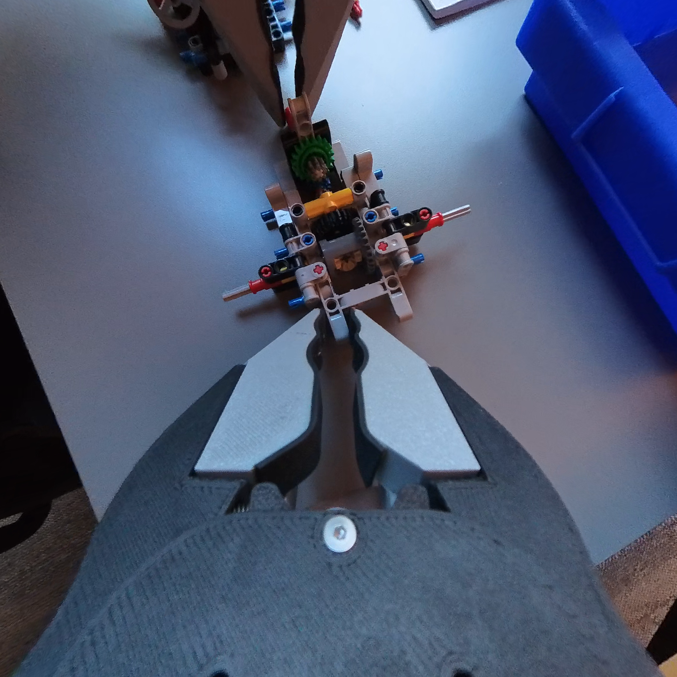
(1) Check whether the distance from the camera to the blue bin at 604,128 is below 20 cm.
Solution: yes
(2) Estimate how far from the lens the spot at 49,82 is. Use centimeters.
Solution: 18.1 cm
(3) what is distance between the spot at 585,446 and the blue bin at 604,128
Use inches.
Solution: 5.9 in
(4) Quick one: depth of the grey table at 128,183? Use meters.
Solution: 0.170 m
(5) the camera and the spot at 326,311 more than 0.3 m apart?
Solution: no
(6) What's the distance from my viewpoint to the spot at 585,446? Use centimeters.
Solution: 14.3 cm
